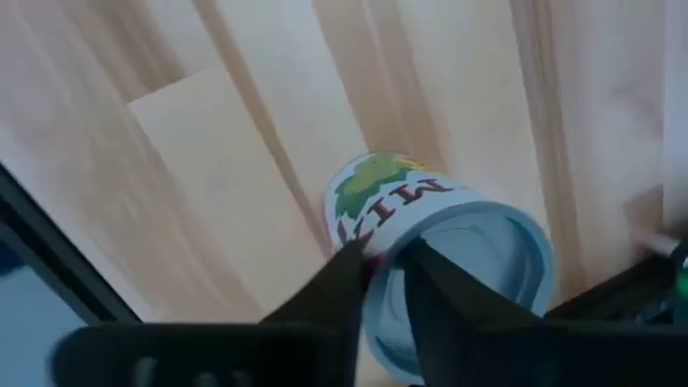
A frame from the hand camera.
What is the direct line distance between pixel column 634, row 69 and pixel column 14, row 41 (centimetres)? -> 28.3
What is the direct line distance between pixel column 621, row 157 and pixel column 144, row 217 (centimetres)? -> 26.0
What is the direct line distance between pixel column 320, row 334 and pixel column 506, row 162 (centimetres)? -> 18.0
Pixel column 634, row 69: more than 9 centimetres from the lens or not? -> yes
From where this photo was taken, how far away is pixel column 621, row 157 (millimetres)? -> 206
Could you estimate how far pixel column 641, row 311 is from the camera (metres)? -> 0.222
